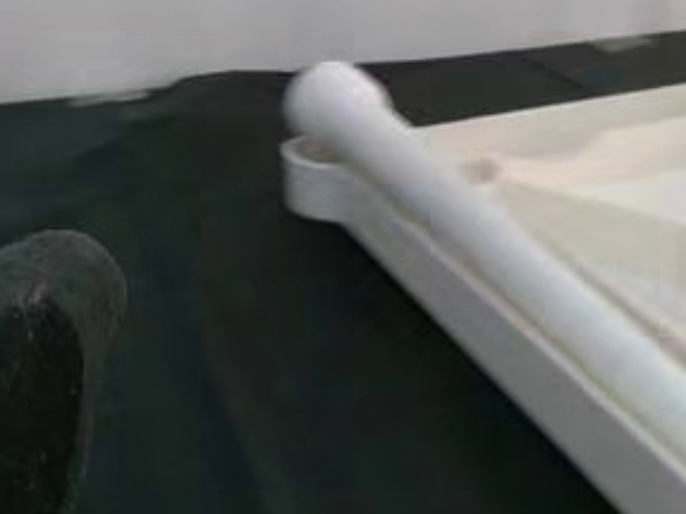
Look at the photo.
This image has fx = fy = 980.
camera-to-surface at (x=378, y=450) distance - 34.8 centimeters.
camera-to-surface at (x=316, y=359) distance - 39.2 centimeters.
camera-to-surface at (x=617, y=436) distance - 30.7 centimeters.
